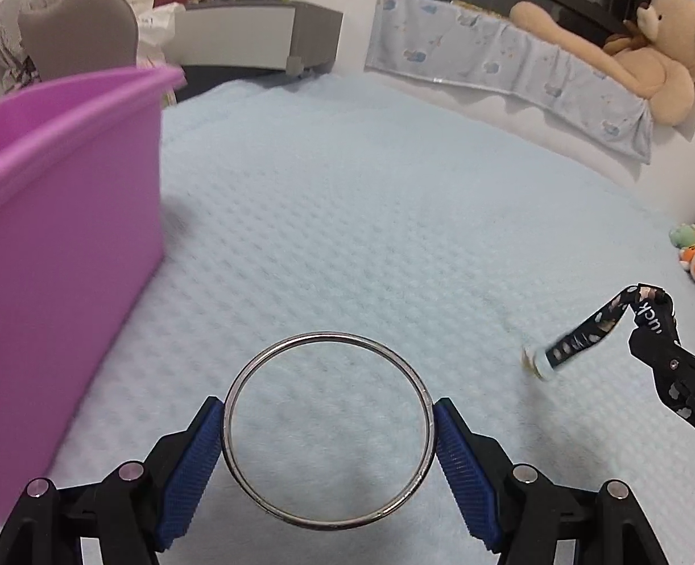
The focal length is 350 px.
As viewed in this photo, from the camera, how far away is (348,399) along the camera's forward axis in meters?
0.243

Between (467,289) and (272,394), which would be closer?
(272,394)

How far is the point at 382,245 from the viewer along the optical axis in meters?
0.389

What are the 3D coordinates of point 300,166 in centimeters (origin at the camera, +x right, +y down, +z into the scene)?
(-6.8, -17.4, 49.9)

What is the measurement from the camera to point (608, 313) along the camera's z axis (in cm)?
18.8

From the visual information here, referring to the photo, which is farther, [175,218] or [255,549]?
[175,218]

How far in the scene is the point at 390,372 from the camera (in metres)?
0.267

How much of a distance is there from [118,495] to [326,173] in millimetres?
485

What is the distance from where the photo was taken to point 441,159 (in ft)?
2.099

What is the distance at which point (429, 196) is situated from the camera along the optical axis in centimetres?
50.3

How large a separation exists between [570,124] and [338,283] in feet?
4.089

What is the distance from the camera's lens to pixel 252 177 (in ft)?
1.476

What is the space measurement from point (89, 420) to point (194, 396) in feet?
0.278

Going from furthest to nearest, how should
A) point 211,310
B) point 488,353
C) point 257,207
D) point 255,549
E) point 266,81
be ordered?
point 266,81 > point 257,207 > point 488,353 > point 211,310 > point 255,549

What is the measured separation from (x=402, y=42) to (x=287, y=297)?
1.132 meters

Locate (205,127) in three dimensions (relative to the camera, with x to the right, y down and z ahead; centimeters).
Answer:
(-26.1, -29.7, 56.9)

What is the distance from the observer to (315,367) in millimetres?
258

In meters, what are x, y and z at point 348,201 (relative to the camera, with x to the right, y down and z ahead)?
(0.002, -0.105, 0.445)

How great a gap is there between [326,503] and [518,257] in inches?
15.45

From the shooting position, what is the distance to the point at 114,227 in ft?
0.669

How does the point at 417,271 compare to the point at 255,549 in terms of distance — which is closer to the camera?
the point at 255,549

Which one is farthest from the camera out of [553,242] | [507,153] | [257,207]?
[507,153]

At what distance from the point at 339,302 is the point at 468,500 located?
0.244 m
